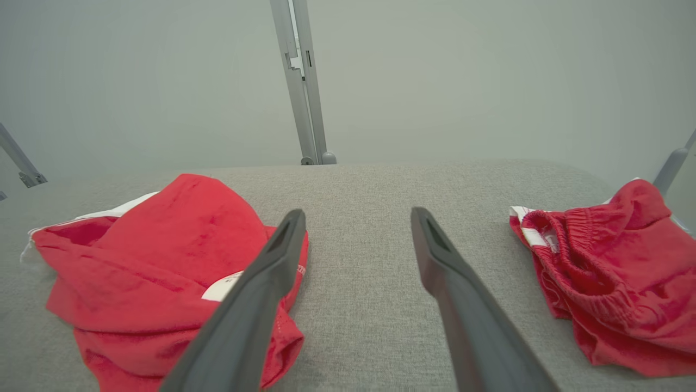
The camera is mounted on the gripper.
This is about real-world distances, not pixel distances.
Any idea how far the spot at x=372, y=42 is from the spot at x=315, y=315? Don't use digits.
fifty-eight centimetres
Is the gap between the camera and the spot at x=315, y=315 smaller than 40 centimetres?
yes
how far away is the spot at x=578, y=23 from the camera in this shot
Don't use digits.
fifty-three centimetres
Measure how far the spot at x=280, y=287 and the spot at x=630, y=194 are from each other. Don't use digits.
twenty-nine centimetres
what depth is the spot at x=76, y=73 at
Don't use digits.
sixty-eight centimetres
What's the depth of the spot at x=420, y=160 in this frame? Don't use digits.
seventy-five centimetres
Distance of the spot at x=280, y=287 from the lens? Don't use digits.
eight centimetres
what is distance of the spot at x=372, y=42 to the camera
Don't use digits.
fifty-nine centimetres
